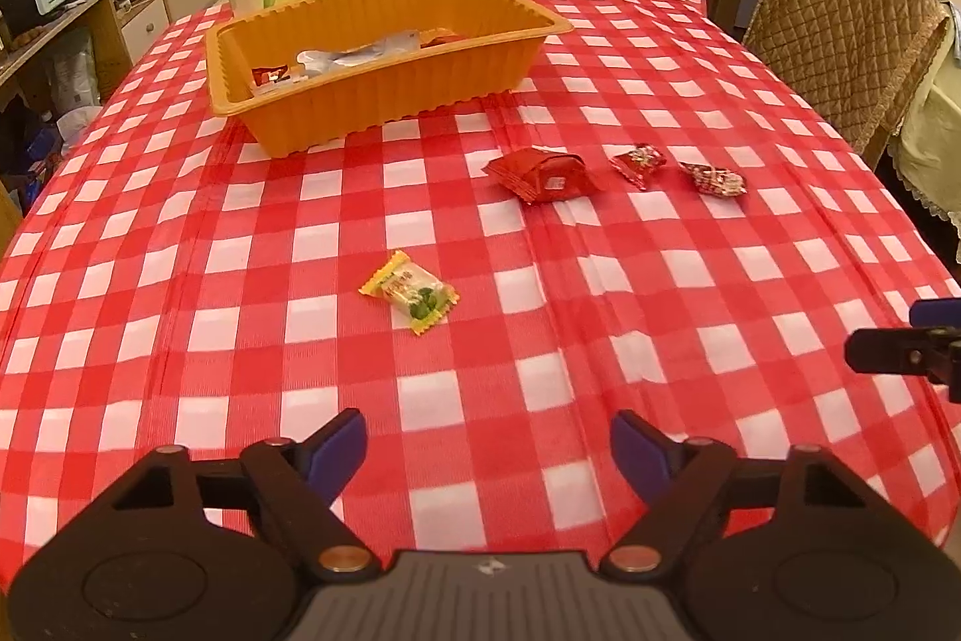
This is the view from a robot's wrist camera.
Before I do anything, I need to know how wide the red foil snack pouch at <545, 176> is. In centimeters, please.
3.6 centimeters.
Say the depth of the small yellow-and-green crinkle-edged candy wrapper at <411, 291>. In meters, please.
0.245 meters.
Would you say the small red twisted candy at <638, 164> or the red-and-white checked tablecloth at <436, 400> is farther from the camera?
The small red twisted candy.
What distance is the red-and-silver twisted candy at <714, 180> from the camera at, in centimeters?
31.2 centimeters.
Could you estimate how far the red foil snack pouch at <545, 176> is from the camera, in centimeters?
28.9 centimeters.
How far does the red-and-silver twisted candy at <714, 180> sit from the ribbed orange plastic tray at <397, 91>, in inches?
9.2 inches.
